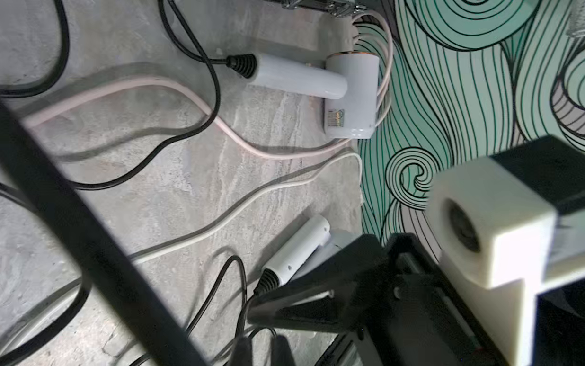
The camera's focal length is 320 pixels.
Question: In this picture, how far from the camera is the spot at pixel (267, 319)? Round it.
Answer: About 17 centimetres

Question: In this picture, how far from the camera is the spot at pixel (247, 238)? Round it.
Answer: About 38 centimetres

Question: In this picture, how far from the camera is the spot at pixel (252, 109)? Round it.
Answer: About 36 centimetres

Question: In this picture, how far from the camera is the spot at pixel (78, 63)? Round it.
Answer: About 21 centimetres

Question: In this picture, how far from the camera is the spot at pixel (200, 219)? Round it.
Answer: About 32 centimetres

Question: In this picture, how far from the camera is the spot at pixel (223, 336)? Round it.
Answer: About 36 centimetres

